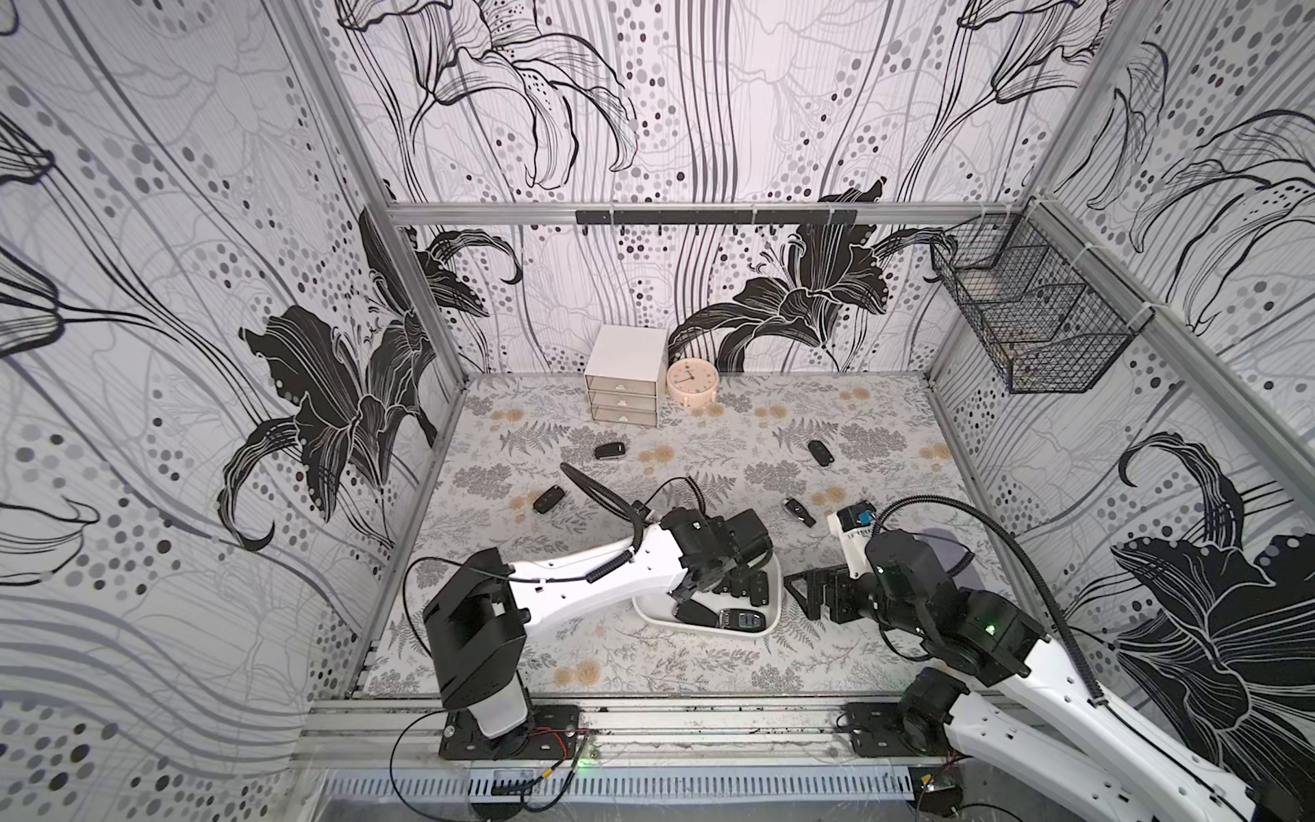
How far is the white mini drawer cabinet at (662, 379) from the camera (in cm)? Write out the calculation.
Physical size ≈ 22.5 cm
Edges: (657, 429), (666, 329)
Size in the image = √((666 - 657)² + (429 - 329)²) = 100 px
Focal length ≈ 500 px
Distance from the camera = focal length × physical size / size in the image = 500 × 22.5 / 100 = 112.5 cm
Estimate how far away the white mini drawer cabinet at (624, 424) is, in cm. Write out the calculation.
Physical size ≈ 15.9 cm
Edges: (590, 418), (657, 429)
Size in the image = √((657 - 590)² + (429 - 418)²) = 68 px
Distance from the camera = focal length × physical size / size in the image = 500 × 15.9 / 68 = 116.9 cm
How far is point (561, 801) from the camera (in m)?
0.701
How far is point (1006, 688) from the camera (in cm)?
49.6
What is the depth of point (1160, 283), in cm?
70.2
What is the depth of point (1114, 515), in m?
0.768
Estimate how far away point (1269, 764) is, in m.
0.565
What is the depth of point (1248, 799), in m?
0.414
